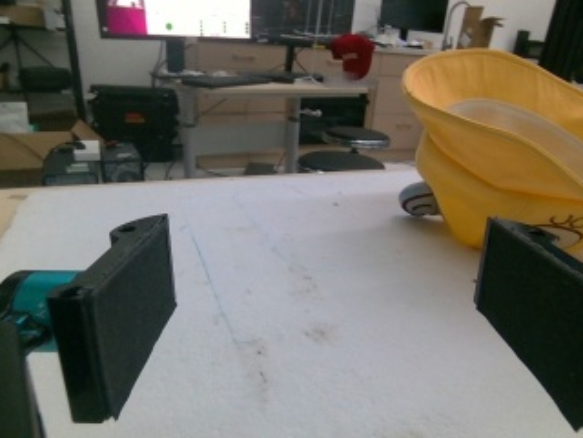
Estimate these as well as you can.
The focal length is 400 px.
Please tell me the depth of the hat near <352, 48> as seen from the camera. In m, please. 1.695
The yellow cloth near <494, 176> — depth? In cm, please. 25.2
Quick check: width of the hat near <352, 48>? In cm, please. 14.4
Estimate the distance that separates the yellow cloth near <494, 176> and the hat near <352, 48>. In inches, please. 63.5
